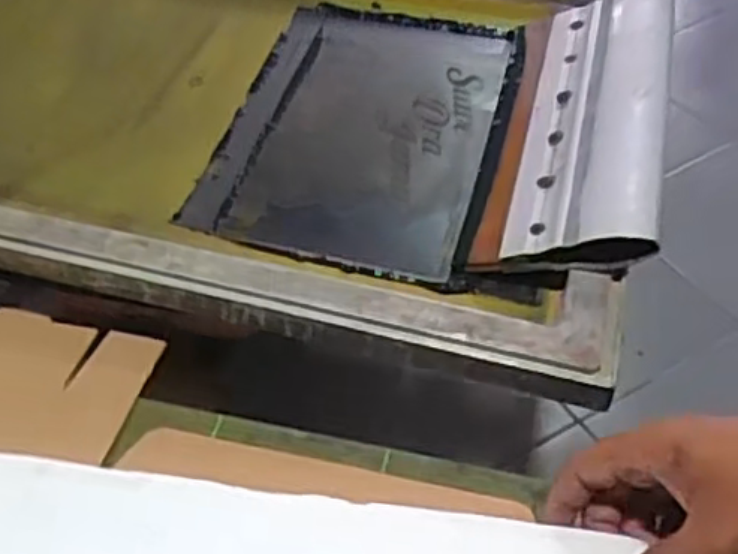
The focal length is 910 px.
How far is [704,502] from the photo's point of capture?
1.317 ft

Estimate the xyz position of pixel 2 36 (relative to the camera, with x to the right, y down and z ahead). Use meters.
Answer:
(-0.329, -0.216, 0.784)

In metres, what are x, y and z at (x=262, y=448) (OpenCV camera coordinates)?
(-0.062, 0.099, 0.527)

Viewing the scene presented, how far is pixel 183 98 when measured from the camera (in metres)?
0.755

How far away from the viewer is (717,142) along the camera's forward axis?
2.107m

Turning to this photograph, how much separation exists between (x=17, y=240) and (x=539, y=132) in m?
0.379

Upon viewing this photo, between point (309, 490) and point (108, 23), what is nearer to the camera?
point (309, 490)

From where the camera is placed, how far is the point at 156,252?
0.585m

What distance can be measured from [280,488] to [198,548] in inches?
2.12

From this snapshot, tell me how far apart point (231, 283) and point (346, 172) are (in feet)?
0.538

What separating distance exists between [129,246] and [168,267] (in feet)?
0.108

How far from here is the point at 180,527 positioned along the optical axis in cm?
46.2

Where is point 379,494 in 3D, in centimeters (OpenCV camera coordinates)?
(0.5, 11.2, 47.7)

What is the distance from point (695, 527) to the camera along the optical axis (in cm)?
40.2

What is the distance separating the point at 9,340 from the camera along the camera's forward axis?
1.925 ft

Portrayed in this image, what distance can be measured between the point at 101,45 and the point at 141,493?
461 millimetres

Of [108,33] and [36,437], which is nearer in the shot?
[36,437]

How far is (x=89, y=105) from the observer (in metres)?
0.749

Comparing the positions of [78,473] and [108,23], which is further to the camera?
[108,23]

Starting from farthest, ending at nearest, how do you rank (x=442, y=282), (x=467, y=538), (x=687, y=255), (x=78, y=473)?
(x=687, y=255) → (x=442, y=282) → (x=78, y=473) → (x=467, y=538)

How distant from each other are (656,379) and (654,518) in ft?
4.614

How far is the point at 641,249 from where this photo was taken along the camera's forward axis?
55.9 cm

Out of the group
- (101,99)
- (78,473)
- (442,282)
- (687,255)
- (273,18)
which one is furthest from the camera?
(687,255)
